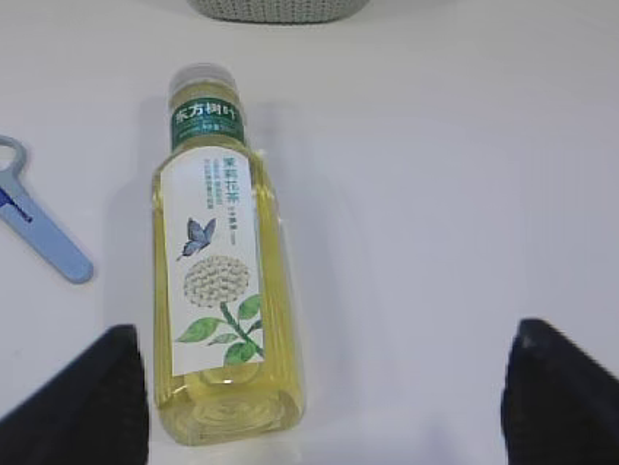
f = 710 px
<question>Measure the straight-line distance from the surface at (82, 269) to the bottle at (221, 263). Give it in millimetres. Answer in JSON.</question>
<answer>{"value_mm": 105}</answer>
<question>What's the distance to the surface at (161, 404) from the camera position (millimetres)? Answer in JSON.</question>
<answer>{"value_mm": 293}</answer>
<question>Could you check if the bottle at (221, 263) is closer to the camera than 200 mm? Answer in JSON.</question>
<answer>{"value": false}</answer>
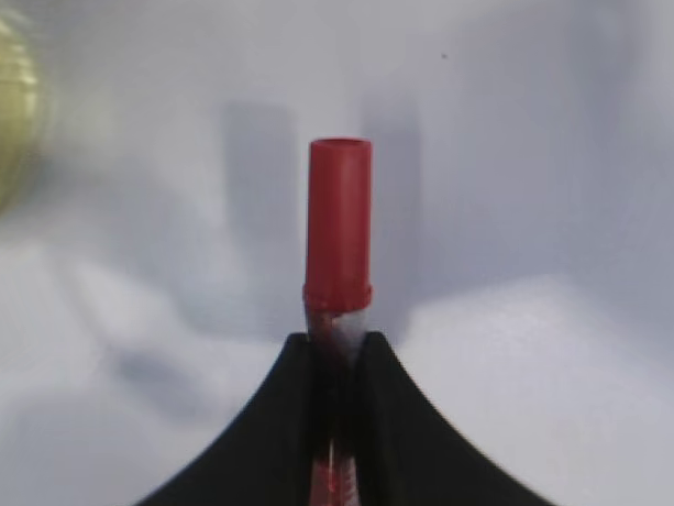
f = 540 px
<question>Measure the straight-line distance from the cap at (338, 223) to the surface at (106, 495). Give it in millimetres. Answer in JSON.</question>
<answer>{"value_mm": 135}</answer>
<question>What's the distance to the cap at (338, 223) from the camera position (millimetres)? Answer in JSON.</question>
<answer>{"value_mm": 99}</answer>
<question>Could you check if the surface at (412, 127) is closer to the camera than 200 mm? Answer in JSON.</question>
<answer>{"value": true}</answer>
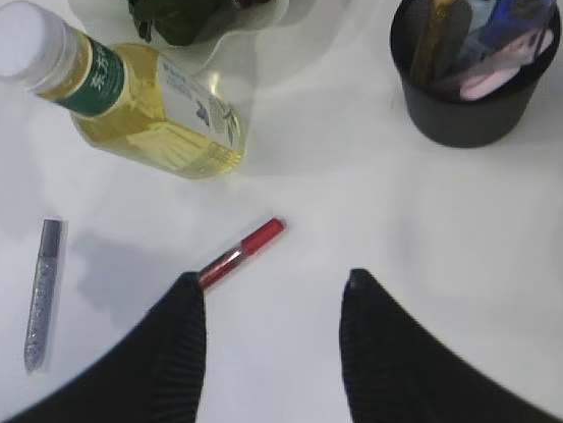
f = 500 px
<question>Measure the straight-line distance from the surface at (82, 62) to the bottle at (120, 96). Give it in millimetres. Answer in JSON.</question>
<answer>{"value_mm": 32}</answer>
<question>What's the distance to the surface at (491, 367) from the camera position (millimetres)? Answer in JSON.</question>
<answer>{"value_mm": 328}</answer>
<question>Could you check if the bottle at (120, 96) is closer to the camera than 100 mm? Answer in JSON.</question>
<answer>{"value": false}</answer>
